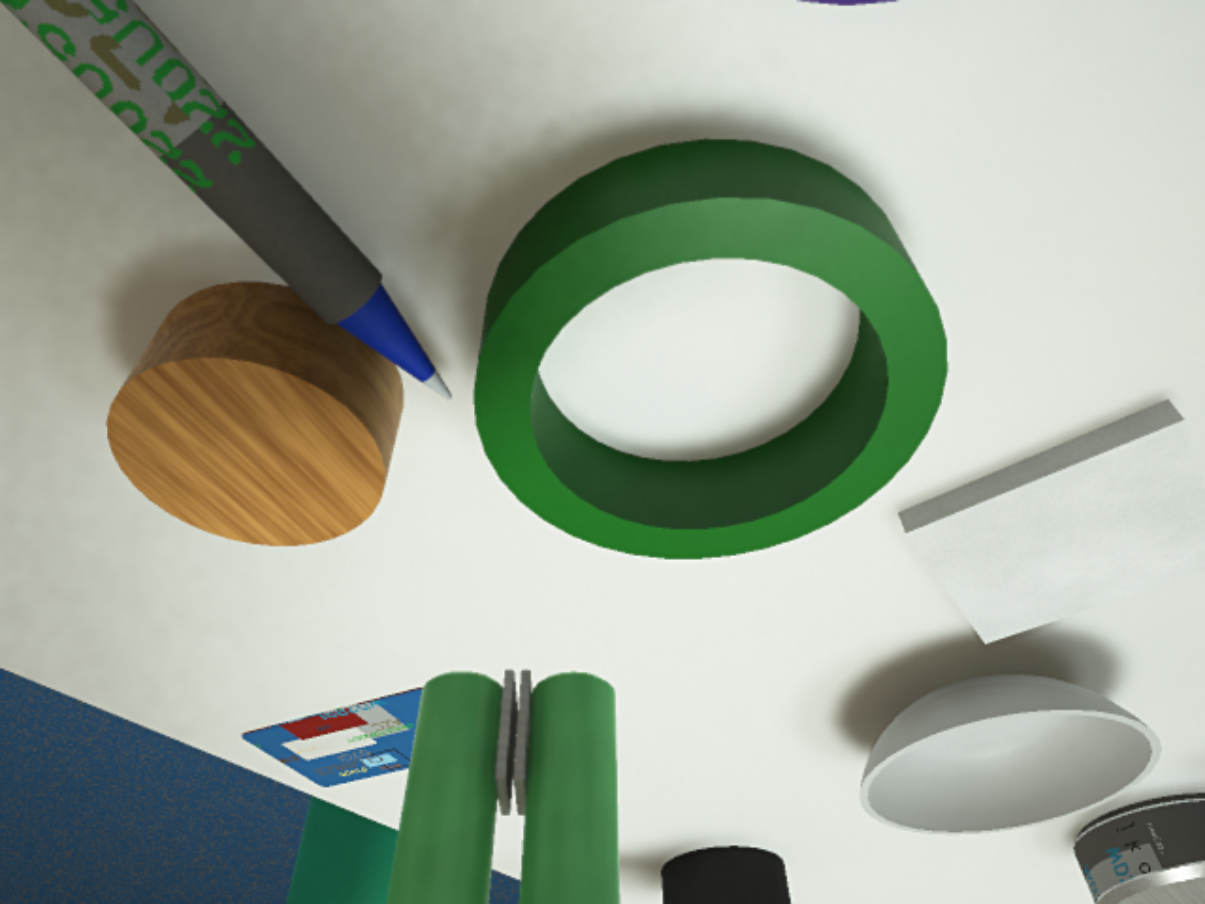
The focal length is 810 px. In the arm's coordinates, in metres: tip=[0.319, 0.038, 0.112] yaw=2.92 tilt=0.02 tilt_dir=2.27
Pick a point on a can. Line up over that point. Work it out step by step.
Can: pixel (1147, 852)
Going straight down, the gripper lands at: (538, 356)
Offset right in the image ≈ 0.271 m
Offset up in the image ≈ -0.265 m
Image right, in the arm's axes = (cos(yaw), sin(yaw)) = (cos(2.92), sin(2.92)) = (-0.976, 0.220)
Image up, in the arm's axes = (-sin(yaw), cos(yaw)) = (-0.220, -0.976)
Move = offset right * image right + offset up * image up = 0.271 * (-0.976, 0.220) + (-0.265) * (-0.220, -0.976) = (-0.206, 0.318) m
New position = tip + move = (0.319, 0.038) + (-0.206, 0.318) = (0.113, 0.356) m
Distance to move = sqrt((-0.206)^2 + 0.318^2) = 0.379 m
Lined up before the move (within 0.02 m)? 0.379 >= 0.02, so no
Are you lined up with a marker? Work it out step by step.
Marker: pixel (224, 166)
Going straight down, the gripper lands at: (538, 356)
Offset right in the image ≈ -0.053 m
Offset up in the image ≈ 0.053 m
Image right, in the arm's axes = (cos(yaw), sin(yaw)) = (cos(2.92), sin(2.92)) = (-0.976, 0.220)
Image up, in the arm's axes = (-sin(yaw), cos(yaw)) = (-0.220, -0.976)
Move = offset right * image right + offset up * image up = -0.053 * (-0.976, 0.220) + 0.053 * (-0.220, -0.976) = (0.040, -0.063) m
New position = tip + move = (0.319, 0.038) + (0.040, -0.063) = (0.359, -0.025) m
Distance to move = sqrt(0.040^2 + (-0.063)^2) = 0.075 m
Lined up (within 0.02 m)? 0.075 >= 0.02, so no
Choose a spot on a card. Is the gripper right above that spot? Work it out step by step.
Card: pixel (345, 739)
Going straight down, the gripper lands at: (538, 356)
Offset right in the image ≈ -0.083 m
Offset up in the image ≈ -0.191 m
Image right, in the arm's axes = (cos(yaw), sin(yaw)) = (cos(2.92), sin(2.92)) = (-0.976, 0.220)
Image up, in the arm's axes = (-sin(yaw), cos(yaw)) = (-0.220, -0.976)
Move = offset right * image right + offset up * image up = -0.083 * (-0.976, 0.220) + (-0.191) * (-0.220, -0.976) = (0.123, 0.168) m
New position = tip + move = (0.319, 0.038) + (0.123, 0.168) = (0.442, 0.206) m
Distance to move = sqrt(0.123^2 + 0.168^2) = 0.208 m
Lined up (within 0.02 m)? 0.208 >= 0.02, so no
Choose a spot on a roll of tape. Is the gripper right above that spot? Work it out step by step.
Roll of tape: pixel (695, 223)
Going straight down, the gripper lands at: (538, 356)
Offset right in the image ≈ 0.030 m
Offset up in the image ≈ 0.048 m
Image right, in the arm's axes = (cos(yaw), sin(yaw)) = (cos(2.92), sin(2.92)) = (-0.976, 0.220)
Image up, in the arm's axes = (-sin(yaw), cos(yaw)) = (-0.220, -0.976)
Move = offset right * image right + offset up * image up = 0.030 * (-0.976, 0.220) + 0.048 * (-0.220, -0.976) = (-0.040, -0.040) m
New position = tip + move = (0.319, 0.038) + (-0.040, -0.040) = (0.279, -0.002) m
Distance to move = sqrt((-0.040)^2 + (-0.040)^2) = 0.057 m
Lined up (within 0.02 m)? 0.057 >= 0.02, so no
